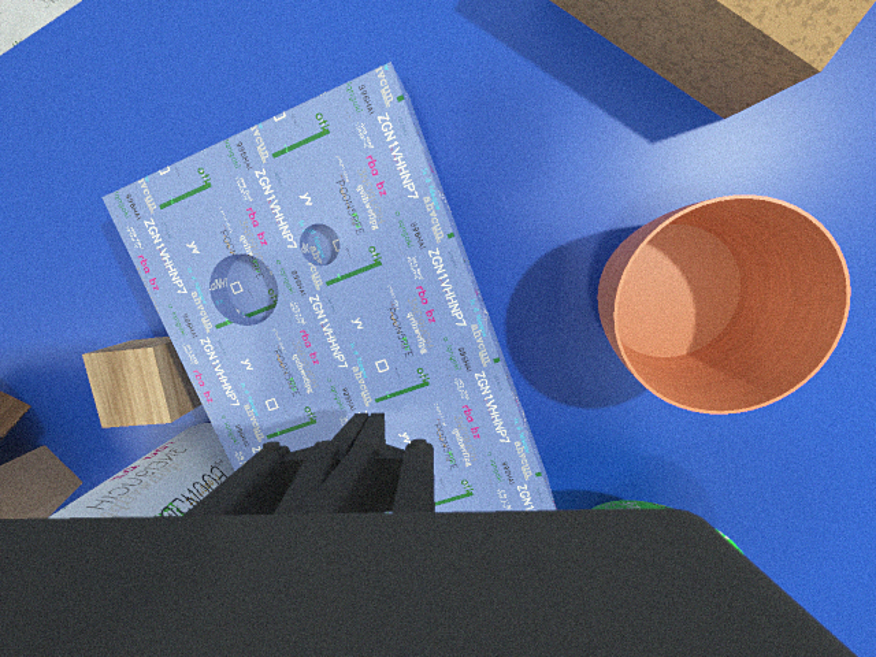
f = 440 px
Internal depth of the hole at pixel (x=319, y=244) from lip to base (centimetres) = 0.9
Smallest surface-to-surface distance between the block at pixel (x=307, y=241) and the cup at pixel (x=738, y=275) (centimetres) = 4.5
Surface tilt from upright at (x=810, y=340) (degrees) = 3
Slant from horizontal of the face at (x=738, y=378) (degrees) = 84
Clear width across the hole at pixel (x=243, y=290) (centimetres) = 3.1
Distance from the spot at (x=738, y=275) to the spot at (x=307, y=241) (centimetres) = 19.7
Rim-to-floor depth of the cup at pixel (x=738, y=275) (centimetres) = 5.2
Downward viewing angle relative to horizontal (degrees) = 77
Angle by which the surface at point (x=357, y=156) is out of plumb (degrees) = 90
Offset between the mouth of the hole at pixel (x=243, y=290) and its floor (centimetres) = 1.3
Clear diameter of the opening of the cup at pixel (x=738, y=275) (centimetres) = 7.7
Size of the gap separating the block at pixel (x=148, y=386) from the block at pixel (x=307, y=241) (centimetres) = 2.0
